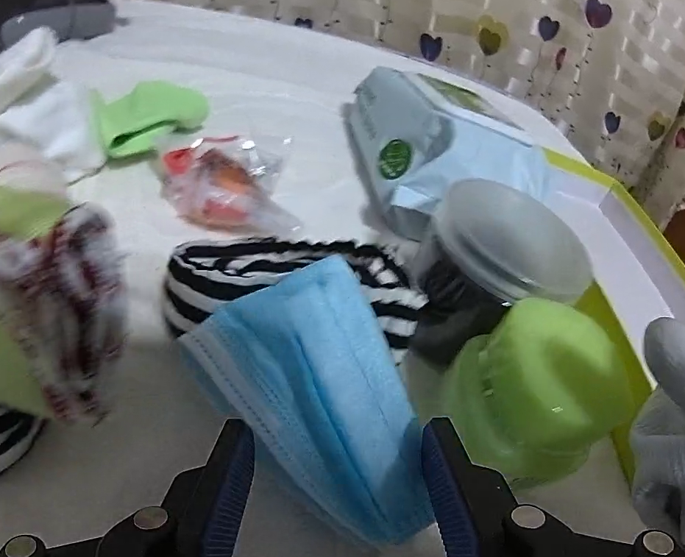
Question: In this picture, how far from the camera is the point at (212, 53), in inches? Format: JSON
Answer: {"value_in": 14.5}

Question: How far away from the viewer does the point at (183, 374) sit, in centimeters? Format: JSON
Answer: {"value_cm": 14.7}

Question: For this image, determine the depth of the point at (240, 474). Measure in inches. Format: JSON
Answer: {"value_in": 3.8}

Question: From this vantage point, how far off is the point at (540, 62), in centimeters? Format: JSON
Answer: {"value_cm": 71.0}

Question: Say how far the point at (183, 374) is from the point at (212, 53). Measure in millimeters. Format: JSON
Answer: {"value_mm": 332}

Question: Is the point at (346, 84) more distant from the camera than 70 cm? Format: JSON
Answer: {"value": false}

